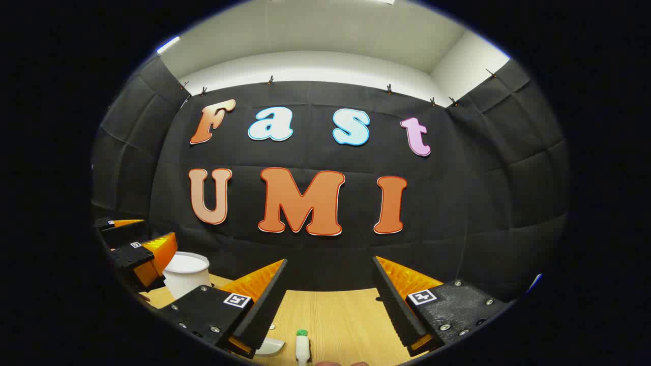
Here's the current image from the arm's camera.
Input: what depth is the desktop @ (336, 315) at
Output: 44.2 cm
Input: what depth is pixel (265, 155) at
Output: 61.9 cm
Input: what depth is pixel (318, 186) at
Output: 60.4 cm
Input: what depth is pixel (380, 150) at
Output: 62.8 cm
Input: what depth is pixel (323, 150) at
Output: 61.5 cm
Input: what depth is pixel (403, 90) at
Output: 72.6 cm
